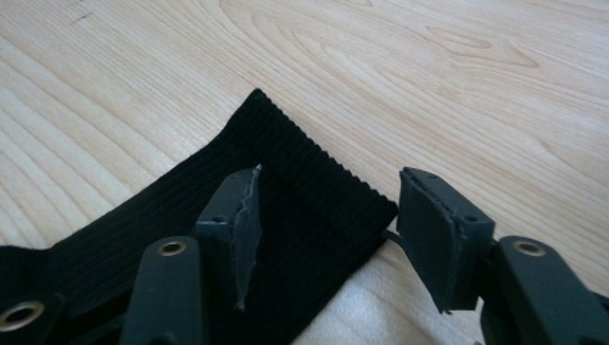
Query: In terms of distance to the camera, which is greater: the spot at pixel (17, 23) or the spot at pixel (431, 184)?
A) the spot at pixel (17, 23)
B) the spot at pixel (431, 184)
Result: A
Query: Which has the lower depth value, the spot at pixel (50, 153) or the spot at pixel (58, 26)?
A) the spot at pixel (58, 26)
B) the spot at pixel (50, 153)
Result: B
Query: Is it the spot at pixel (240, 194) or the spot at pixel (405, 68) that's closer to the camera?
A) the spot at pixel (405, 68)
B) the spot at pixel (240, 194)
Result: B
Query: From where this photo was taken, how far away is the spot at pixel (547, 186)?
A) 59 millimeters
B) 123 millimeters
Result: B
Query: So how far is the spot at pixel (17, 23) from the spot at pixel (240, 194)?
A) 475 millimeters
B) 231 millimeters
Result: B
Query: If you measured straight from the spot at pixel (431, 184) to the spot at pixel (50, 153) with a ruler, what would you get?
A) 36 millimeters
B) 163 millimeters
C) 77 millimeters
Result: B
